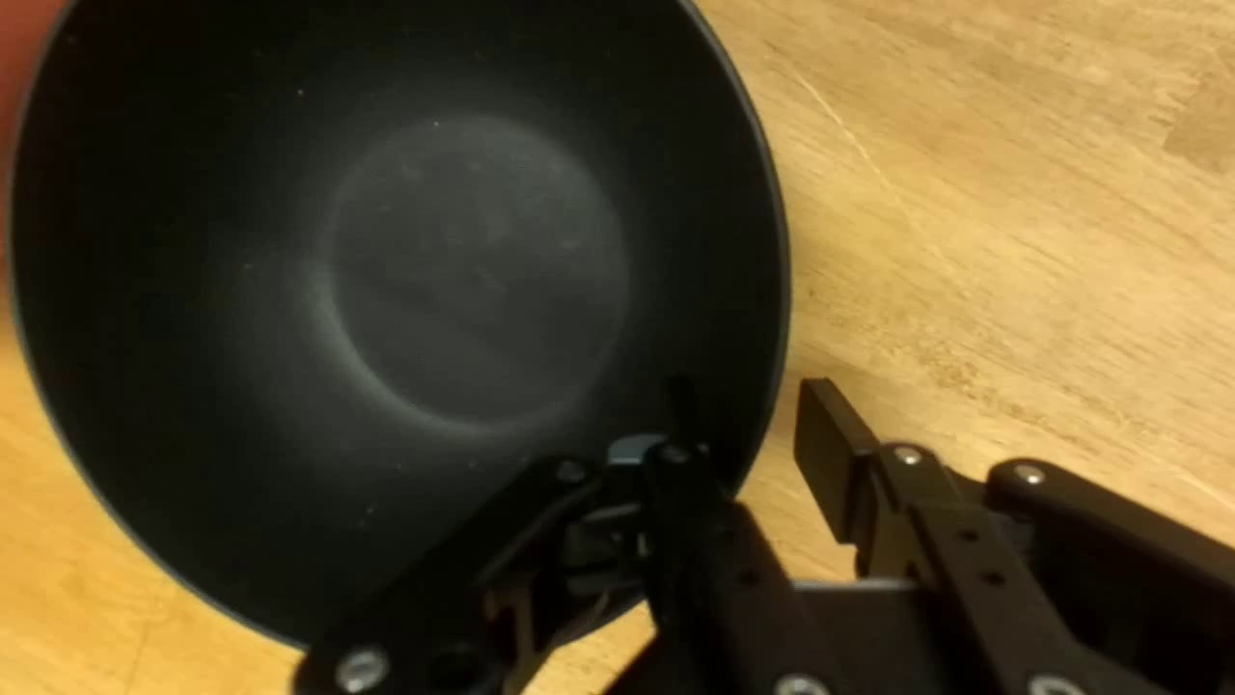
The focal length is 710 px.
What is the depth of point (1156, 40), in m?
0.180
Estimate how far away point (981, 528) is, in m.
0.098
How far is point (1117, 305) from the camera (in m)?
0.192
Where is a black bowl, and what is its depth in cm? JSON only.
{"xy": [473, 270], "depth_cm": 21.0}
